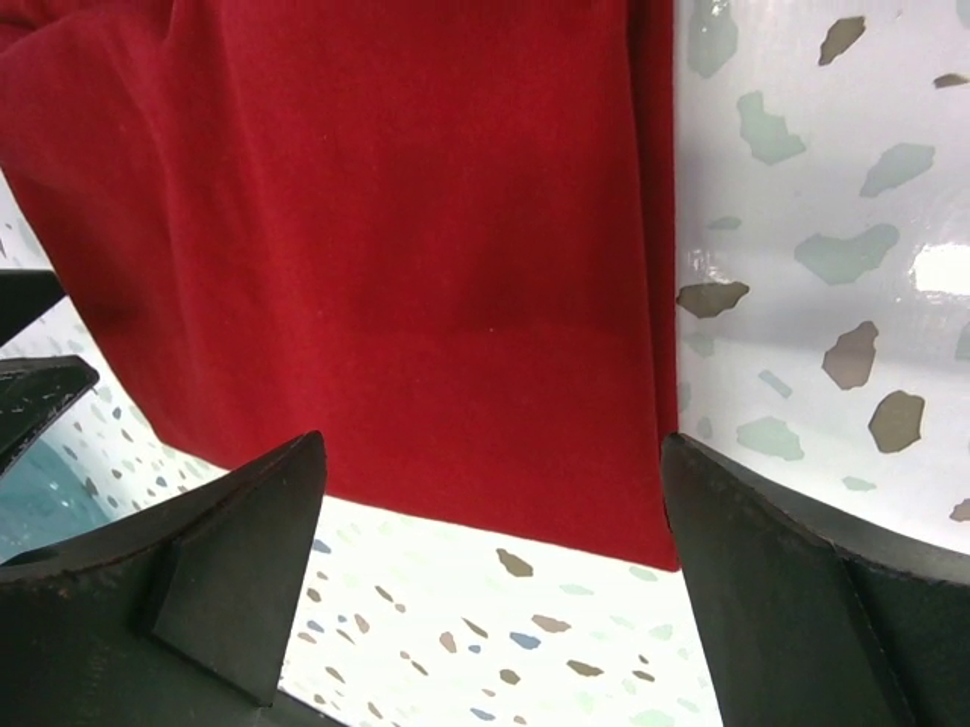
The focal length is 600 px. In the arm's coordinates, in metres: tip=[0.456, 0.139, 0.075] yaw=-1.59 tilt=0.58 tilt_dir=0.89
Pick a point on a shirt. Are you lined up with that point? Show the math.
Shirt: at (394, 258)
Going straight down, the gripper lands at: (556, 368)
Gap right in the image: about -0.053 m
Gap up in the image: about 0.028 m
Image right, in the arm's axes = (cos(yaw), sin(yaw)) = (cos(-1.59), sin(-1.59)) = (-0.019, -1.000)
Image up, in the arm's axes = (-sin(yaw), cos(yaw)) = (1.000, -0.019)
Move = gap right * image right + gap up * image up = -0.053 * (-0.019, -1.000) + 0.028 * (1.000, -0.019) = (0.029, 0.052) m
Goal = tip + move = (0.456, 0.139) + (0.029, 0.052) = (0.485, 0.191) m
Distance to move = sqrt(0.029^2 + 0.052^2) = 0.060 m
Lined up (within 0.02 m)? 0.060 >= 0.02, so no
